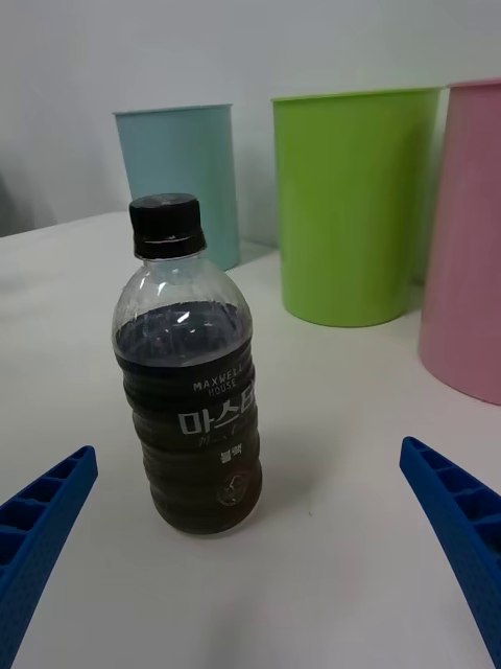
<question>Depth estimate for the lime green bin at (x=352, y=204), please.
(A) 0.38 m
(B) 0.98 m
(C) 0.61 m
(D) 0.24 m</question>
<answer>(A)</answer>
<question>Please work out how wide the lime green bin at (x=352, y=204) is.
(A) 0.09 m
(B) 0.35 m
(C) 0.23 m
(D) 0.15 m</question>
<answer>(D)</answer>
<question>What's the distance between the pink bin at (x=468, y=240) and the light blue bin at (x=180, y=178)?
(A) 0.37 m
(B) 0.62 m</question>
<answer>(A)</answer>
